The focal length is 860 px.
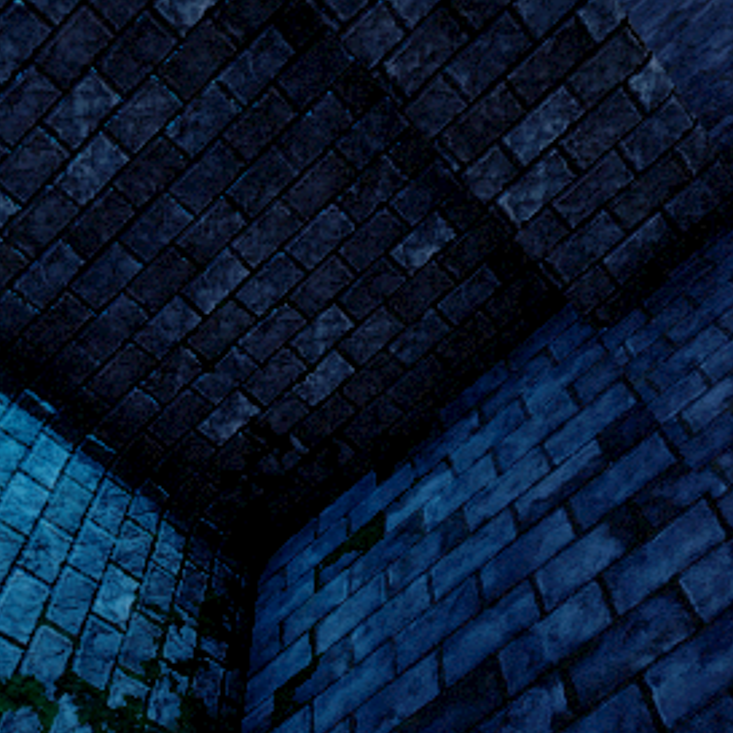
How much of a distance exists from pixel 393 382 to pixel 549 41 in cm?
202

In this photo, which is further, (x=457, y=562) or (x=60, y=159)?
(x=60, y=159)

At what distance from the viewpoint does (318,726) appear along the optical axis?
12.3ft

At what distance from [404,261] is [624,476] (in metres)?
1.82

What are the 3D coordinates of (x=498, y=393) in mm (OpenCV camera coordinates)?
(749, 158, 4706)

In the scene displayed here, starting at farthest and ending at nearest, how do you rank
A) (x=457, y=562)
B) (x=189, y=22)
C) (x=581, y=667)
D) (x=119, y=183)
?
(x=119, y=183), (x=189, y=22), (x=457, y=562), (x=581, y=667)

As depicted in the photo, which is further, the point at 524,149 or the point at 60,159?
the point at 60,159

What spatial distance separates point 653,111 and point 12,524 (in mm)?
3459

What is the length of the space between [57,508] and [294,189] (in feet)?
6.41

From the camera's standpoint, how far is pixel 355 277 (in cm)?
467

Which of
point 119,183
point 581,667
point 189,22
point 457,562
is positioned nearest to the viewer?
point 581,667

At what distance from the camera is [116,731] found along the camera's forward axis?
3.67 m

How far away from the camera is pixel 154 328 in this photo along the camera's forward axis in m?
4.76

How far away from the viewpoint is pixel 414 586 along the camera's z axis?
398 cm

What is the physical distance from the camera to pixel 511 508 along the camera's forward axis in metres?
3.85

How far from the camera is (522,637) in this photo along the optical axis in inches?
125

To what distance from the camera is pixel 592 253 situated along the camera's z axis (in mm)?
4113

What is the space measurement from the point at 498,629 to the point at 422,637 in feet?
1.49

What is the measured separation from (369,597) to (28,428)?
1.97m

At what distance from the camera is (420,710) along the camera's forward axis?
11.0 ft

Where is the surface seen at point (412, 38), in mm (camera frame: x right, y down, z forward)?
(217, -1372, 3715)

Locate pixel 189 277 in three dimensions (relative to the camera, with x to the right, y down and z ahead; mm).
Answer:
(-881, -443, 4647)

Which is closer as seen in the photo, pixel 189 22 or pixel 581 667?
pixel 581 667
